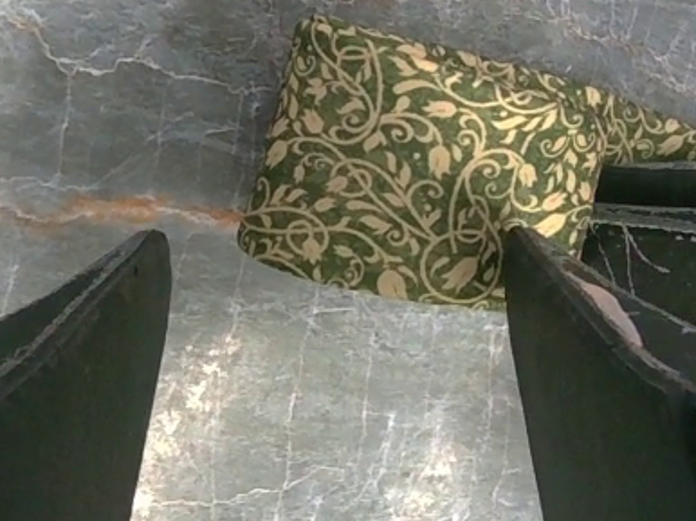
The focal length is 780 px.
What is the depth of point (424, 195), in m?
0.150
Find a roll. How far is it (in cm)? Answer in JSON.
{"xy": [415, 159], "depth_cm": 15.0}
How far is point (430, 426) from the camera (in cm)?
19.7
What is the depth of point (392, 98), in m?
0.151
